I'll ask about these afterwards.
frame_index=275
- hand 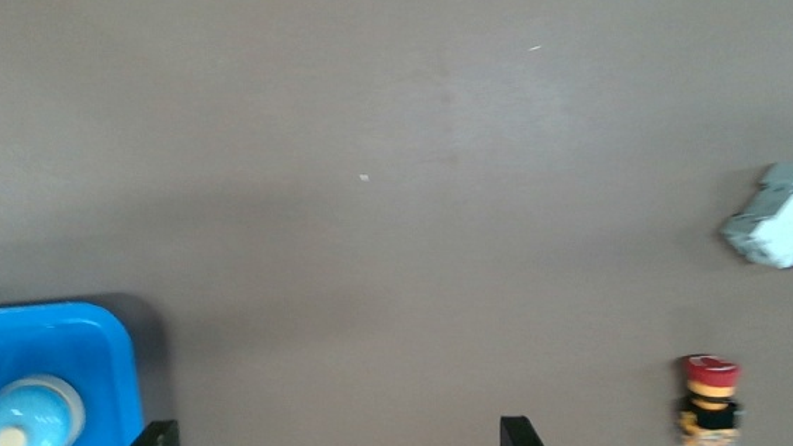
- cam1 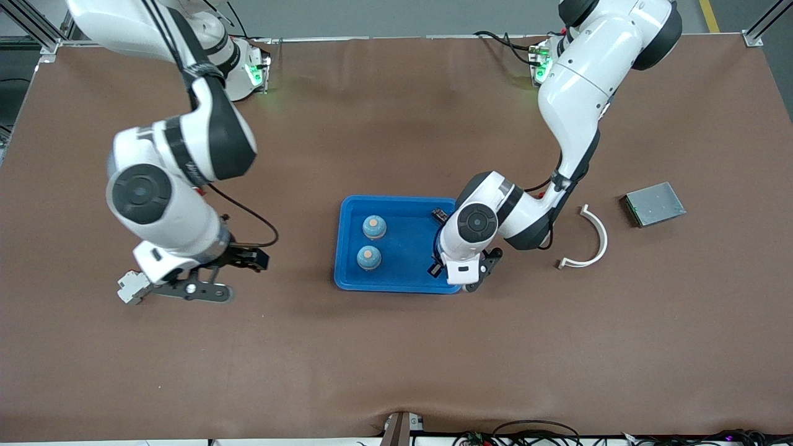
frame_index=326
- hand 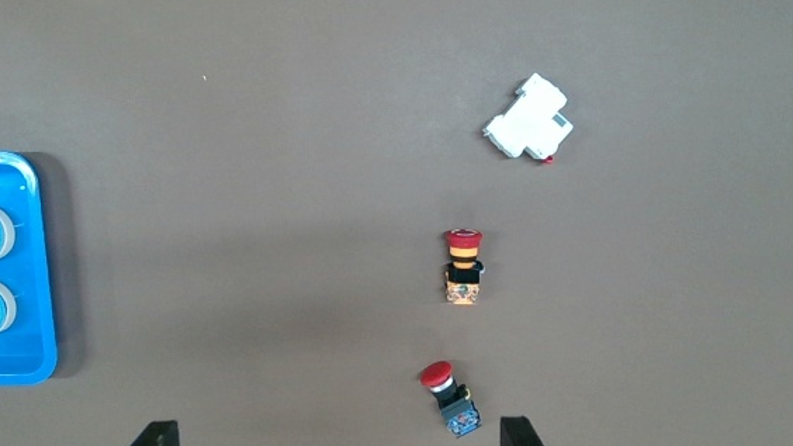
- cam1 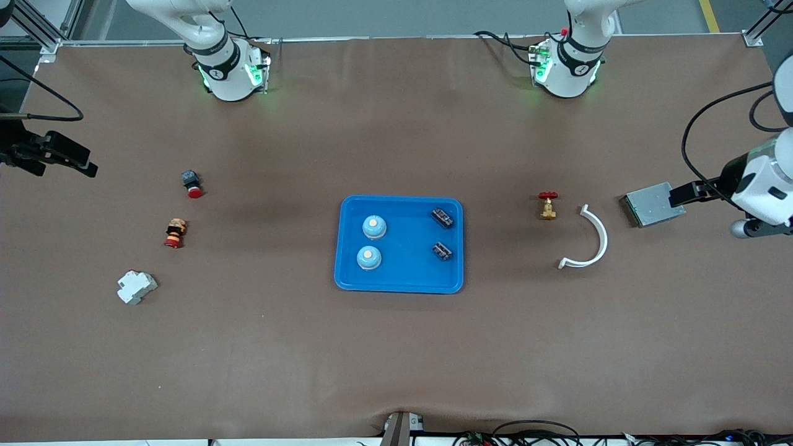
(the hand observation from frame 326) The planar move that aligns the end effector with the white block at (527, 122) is 16.7 cm to the right and 12.2 cm up.
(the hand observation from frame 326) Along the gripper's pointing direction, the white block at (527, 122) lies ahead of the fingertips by 39.6 cm.
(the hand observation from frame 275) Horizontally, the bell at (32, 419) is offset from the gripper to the left.
